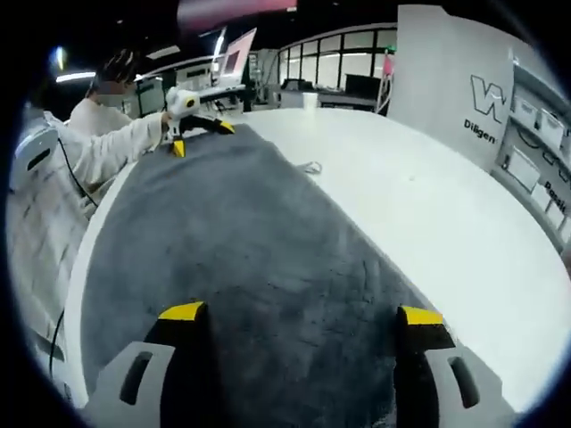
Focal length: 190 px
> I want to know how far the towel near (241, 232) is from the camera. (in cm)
About 18.0 centimetres.
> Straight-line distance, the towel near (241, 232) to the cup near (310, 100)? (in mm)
It comes to 789 millimetres.
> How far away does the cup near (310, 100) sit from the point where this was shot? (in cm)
72.6 centimetres or so.
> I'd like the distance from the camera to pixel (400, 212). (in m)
I'd estimate 0.215 metres.
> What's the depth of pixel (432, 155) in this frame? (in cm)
42.9 centimetres, roughly.
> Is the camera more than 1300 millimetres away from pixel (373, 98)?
yes
